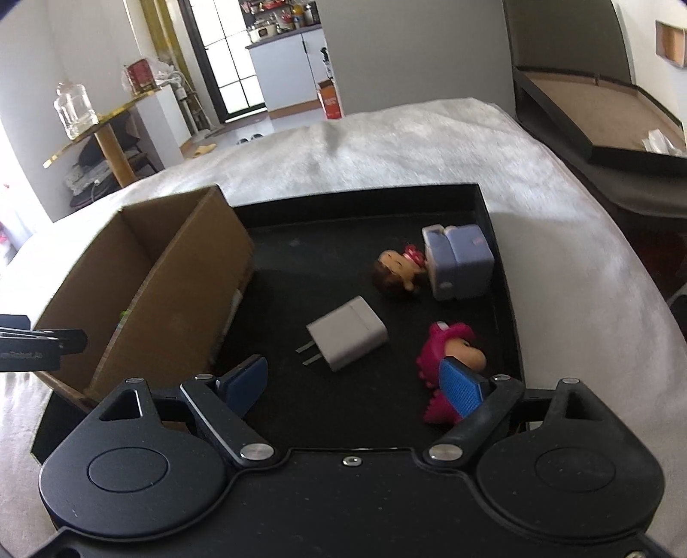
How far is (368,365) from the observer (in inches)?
8.21

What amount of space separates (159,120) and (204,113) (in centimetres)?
150.8

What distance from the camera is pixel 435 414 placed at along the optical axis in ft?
0.54

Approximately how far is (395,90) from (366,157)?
3.805 ft

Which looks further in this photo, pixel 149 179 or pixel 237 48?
pixel 237 48

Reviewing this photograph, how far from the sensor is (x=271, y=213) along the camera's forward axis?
1.107ft

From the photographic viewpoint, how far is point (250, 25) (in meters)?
2.14

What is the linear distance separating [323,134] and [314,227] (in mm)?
332

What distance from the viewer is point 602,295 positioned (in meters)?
0.19

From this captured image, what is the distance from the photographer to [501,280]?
0.20 meters

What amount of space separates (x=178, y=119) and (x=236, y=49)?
2.934ft

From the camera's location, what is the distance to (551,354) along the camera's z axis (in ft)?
0.59

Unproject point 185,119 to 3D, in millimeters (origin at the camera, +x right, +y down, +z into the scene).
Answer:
(-1671, -1626, 2585)

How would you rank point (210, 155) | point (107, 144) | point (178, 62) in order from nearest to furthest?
point (210, 155) → point (107, 144) → point (178, 62)

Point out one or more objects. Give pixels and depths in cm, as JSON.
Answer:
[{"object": "brown-haired doll", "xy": [396, 272], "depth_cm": 22.8}, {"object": "lavender block", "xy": [459, 262], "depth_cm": 20.5}, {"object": "white plug adapter", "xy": [348, 332], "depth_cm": 21.0}, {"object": "dark bench", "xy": [608, 187], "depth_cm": 31.3}, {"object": "black tray", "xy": [343, 201], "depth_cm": 31.5}]

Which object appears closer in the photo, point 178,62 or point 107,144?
point 107,144

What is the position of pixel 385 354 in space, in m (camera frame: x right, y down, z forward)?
(0.023, 0.049, 0.211)

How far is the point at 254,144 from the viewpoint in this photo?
0.65 m
